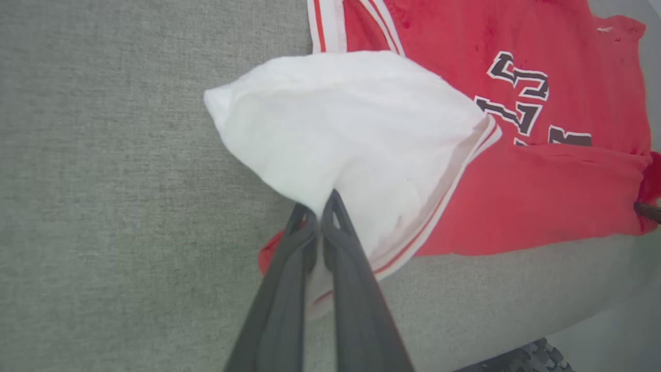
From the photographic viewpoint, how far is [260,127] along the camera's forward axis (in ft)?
0.386

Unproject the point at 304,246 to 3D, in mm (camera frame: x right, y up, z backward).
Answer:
(-7, -21, -77)

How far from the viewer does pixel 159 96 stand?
0.422ft

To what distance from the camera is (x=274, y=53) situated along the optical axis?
0.150 metres

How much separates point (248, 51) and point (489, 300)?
0.771 feet

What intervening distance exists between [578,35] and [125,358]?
43.4 centimetres

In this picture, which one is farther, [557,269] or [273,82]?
[557,269]

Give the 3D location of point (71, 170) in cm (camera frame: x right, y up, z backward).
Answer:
(-11.9, 0.2, -11.3)

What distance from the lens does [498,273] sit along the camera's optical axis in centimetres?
18.6

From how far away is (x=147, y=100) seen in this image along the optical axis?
4.99 inches

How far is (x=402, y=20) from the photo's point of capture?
17.5cm

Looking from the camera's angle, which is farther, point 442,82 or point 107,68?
point 442,82

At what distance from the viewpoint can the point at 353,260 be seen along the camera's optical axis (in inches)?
2.86

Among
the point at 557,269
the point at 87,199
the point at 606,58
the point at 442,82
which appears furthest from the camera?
the point at 606,58

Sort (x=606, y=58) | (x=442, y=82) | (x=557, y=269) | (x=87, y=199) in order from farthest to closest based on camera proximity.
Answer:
(x=606, y=58)
(x=557, y=269)
(x=442, y=82)
(x=87, y=199)

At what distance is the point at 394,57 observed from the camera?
148 millimetres

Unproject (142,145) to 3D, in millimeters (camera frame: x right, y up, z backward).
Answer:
(-91, 15, -123)

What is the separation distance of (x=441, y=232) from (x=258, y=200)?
0.115 m

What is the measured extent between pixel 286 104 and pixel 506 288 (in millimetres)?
207

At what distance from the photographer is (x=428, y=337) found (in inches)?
6.53

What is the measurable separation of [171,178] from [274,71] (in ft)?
0.241

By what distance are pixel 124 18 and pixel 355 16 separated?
0.131 m

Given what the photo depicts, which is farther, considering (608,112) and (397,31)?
(608,112)
